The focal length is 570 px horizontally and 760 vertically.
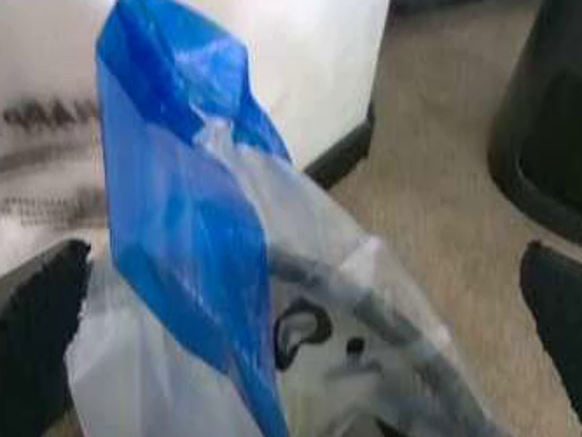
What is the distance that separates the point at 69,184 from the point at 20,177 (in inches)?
1.21

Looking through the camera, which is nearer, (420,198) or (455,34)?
(420,198)

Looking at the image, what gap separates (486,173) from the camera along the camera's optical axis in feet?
2.676

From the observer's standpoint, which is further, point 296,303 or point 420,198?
point 420,198

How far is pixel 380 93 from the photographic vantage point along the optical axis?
0.896m

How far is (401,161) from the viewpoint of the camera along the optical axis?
817 millimetres

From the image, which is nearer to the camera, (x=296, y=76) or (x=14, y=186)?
(x=14, y=186)

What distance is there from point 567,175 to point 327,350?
2.016ft

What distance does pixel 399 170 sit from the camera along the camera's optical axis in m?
0.808

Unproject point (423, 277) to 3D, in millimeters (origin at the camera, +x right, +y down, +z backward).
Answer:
(165, 56, -715)

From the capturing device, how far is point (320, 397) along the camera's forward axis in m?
0.210

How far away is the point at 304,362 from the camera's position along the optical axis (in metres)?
0.208

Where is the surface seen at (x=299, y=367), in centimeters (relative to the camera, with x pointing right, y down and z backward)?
(0.3, 4.2, -20.9)

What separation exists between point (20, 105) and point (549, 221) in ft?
2.154

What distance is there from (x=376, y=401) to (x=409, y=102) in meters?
0.721

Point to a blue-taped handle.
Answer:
(182, 187)

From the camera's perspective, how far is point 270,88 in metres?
0.577

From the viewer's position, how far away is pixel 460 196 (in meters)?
0.788
